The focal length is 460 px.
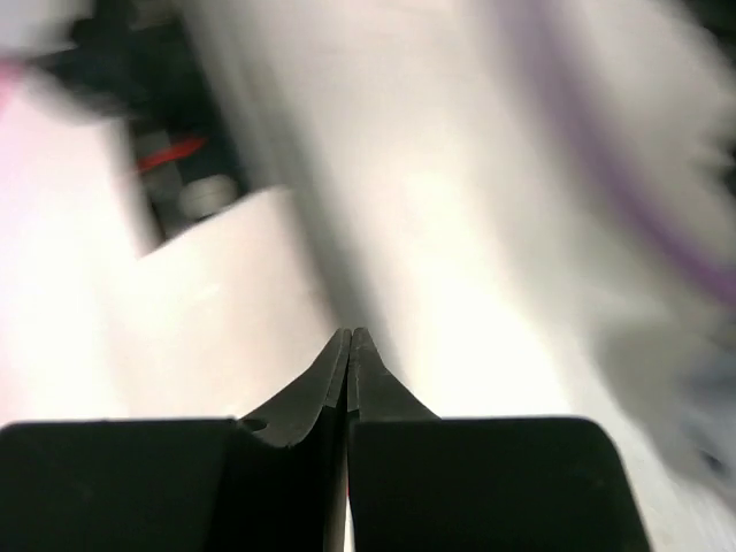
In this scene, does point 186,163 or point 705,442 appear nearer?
point 705,442

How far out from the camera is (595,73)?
28.3 centimetres

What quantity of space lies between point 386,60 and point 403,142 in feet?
0.203

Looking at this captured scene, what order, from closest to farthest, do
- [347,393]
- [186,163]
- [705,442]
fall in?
[347,393] < [705,442] < [186,163]

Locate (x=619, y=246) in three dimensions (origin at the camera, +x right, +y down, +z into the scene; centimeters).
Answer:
(15.2, -2.0, 27.5)

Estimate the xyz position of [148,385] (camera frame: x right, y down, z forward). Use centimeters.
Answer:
(-18.4, 8.8, 37.5)

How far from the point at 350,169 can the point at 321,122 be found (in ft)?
0.144

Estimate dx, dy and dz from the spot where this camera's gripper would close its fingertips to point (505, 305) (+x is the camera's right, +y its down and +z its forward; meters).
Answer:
(0.093, -0.002, 0.146)

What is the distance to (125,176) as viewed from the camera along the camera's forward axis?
390 mm

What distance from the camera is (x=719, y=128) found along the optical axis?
0.261 meters

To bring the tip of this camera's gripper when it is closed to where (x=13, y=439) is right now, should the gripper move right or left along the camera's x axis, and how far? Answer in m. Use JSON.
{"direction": "left", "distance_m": 0.021}

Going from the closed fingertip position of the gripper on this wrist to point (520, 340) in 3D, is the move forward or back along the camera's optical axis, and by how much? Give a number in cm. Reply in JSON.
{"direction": "forward", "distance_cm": 14.2}

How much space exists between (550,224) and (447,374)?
11.7cm

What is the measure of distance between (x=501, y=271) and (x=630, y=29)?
169mm

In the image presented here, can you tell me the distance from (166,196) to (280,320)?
0.485 feet

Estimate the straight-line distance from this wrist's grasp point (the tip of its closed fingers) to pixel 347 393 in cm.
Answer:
5.8

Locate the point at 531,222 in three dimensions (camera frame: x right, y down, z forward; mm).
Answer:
(104, -36, 291)

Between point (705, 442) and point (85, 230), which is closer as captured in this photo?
point (705, 442)

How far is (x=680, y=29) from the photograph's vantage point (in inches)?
10.61

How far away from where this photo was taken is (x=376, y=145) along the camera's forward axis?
325 mm

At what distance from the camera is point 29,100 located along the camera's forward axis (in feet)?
1.401

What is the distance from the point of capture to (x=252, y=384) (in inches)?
13.61

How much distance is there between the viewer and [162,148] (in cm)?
37.8

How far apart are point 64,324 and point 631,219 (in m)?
0.458

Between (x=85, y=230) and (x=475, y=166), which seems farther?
(x=85, y=230)

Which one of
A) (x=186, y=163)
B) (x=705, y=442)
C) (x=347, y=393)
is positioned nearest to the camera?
(x=347, y=393)

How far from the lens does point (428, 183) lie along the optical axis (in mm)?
313
